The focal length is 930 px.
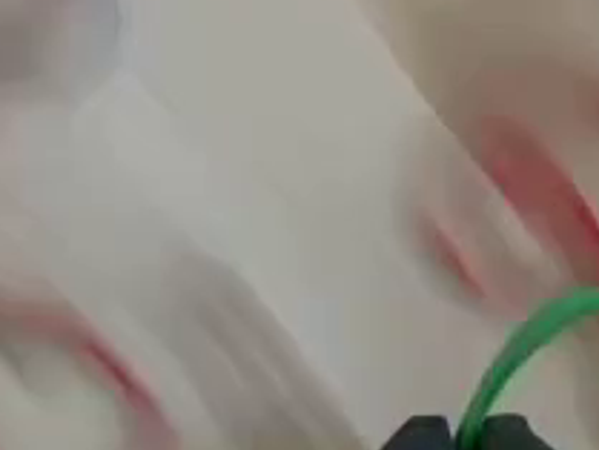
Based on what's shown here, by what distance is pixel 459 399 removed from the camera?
0.153 metres

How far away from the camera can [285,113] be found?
0.541ft

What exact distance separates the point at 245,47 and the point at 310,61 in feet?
0.039

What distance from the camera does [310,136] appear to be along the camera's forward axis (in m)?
0.164

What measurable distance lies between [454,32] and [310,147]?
3.2cm

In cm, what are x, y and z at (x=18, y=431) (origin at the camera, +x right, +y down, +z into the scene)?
(-4.8, 3.6, 16.2)

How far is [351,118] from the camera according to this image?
0.536 feet

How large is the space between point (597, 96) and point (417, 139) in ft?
0.104

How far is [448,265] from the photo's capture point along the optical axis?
157mm

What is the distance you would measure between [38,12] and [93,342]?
6.0cm

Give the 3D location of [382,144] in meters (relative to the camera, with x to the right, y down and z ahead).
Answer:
(0.015, -0.014, 0.162)

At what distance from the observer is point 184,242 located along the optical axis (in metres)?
0.164

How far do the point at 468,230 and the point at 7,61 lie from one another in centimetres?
8.7

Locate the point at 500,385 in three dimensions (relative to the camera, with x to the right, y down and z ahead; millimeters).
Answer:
(34, 27, 152)

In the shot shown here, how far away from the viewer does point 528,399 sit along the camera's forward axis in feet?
0.497

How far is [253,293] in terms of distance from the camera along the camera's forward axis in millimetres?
161

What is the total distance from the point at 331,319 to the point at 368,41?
0.160ft

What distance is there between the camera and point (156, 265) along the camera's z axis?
0.164 metres
